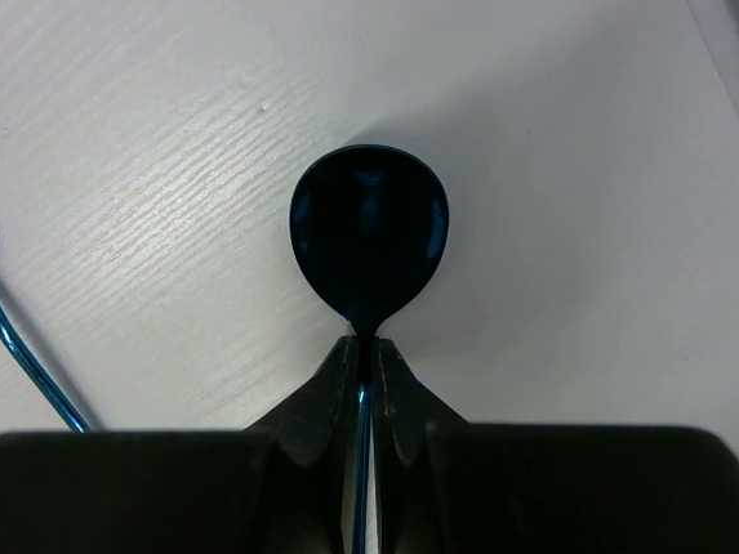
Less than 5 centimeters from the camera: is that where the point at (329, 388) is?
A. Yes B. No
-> B
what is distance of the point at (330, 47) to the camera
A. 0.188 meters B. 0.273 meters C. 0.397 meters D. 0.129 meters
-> D
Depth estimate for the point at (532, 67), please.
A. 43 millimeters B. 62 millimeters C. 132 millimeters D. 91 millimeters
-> C
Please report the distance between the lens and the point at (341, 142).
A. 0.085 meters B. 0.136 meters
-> B
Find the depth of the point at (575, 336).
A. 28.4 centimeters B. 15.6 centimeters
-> B
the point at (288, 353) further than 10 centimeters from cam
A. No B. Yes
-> B
